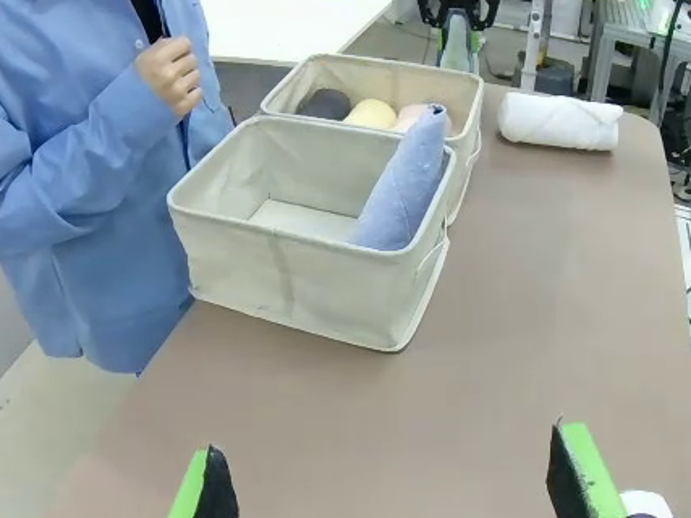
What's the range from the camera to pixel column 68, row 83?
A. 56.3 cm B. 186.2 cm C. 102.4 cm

A

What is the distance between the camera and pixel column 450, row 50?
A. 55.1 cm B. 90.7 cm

B

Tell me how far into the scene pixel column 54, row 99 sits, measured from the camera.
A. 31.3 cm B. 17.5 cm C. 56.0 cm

C

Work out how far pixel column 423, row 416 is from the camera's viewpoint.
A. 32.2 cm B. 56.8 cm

B

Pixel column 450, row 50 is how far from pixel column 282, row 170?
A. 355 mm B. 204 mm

A

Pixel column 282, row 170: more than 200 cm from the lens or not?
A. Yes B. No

B

